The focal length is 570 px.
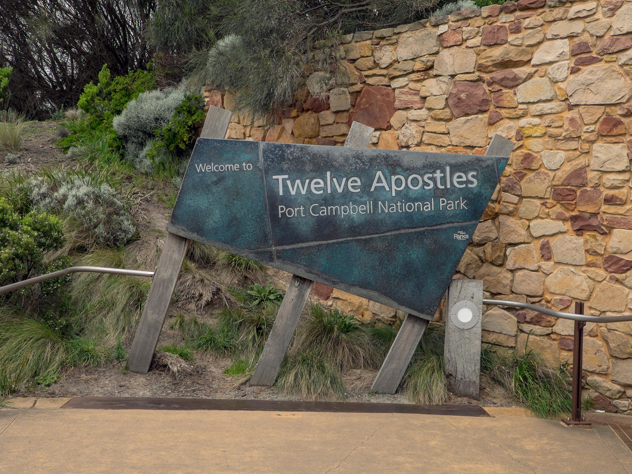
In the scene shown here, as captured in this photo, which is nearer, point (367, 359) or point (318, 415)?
point (318, 415)

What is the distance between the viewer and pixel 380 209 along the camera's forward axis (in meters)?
4.44

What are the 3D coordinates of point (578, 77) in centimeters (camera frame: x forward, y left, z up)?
(448, -207, 126)

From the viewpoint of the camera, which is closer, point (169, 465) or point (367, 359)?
point (169, 465)

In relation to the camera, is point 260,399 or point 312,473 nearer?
point 312,473

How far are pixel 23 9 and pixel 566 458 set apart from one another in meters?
12.2

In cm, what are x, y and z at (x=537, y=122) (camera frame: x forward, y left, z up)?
(473, -184, 95)

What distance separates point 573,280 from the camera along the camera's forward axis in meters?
4.57

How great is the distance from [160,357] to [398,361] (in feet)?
6.43

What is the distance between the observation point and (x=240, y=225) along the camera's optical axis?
14.4 feet

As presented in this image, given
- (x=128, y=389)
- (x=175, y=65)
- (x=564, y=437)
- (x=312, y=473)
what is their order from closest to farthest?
(x=312, y=473), (x=564, y=437), (x=128, y=389), (x=175, y=65)

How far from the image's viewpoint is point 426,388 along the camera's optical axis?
4435 millimetres

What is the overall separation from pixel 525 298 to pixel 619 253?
839 millimetres

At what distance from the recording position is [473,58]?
5069mm

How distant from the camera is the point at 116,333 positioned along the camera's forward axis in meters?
5.14

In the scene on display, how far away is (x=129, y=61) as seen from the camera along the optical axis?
37.8 ft

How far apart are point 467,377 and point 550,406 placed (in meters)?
0.63

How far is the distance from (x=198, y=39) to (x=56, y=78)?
14.9ft

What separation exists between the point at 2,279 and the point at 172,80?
557 cm

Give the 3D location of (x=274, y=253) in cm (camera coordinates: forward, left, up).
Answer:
(440, 32, -13)

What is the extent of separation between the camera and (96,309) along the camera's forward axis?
17.5 feet

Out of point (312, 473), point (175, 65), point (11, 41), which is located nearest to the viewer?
point (312, 473)

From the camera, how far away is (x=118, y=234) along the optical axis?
6271 mm
